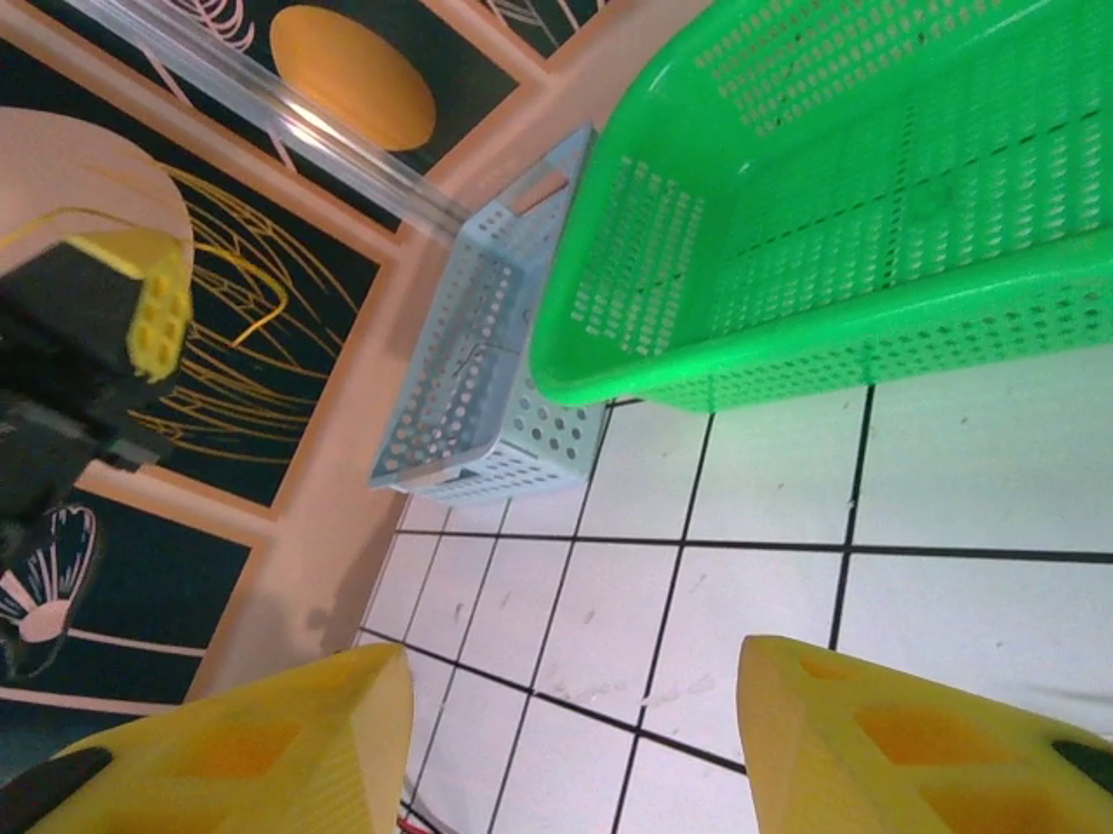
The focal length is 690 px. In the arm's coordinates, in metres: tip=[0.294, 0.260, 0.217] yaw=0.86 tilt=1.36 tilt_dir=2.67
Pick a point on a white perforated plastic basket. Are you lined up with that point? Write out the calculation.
White perforated plastic basket: pixel (508, 438)
Spot straight below the gripper: below the picture
Offset right in the picture ≈ -0.189 m
Offset up in the picture ≈ 0.261 m
Picture right, in the arm's axes = (cos(yaw), sin(yaw)) = (cos(0.86), sin(0.86)) = (0.652, 0.758)
Picture up, in the arm's axes = (-sin(yaw), cos(yaw)) = (-0.758, 0.652)
Move = offset right · picture right + offset up · picture up = -0.189 · (0.652, 0.758) + 0.261 · (-0.758, 0.652) = (-0.321, 0.027) m
Target = tip + move = (0.294, 0.260) + (-0.321, 0.027) = (-0.027, 0.287) m
Distance to move = √((-0.321)² + 0.027²) = 0.322 m
Lined up (within 0.02 m)? 0.322 ≥ 0.02, so no
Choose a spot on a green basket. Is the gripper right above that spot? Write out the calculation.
Green basket: pixel (840, 191)
Spot straight below the gripper: below the picture
Offset right in the picture ≈ 0.035 m
Offset up in the picture ≈ 0.330 m
Picture right, in the arm's axes = (cos(yaw), sin(yaw)) = (cos(0.86), sin(0.86)) = (0.652, 0.758)
Picture up, in the arm's axes = (-sin(yaw), cos(yaw)) = (-0.758, 0.652)
Move = offset right · picture right + offset up · picture up = 0.035 · (0.652, 0.758) + 0.330 · (-0.758, 0.652) = (-0.227, 0.242) m
Target = tip + move = (0.294, 0.260) + (-0.227, 0.242) = (0.067, 0.502) m
Distance to move = √((-0.227)² + 0.242²) = 0.332 m
Lined up (within 0.02 m)? 0.332 ≥ 0.02, so no
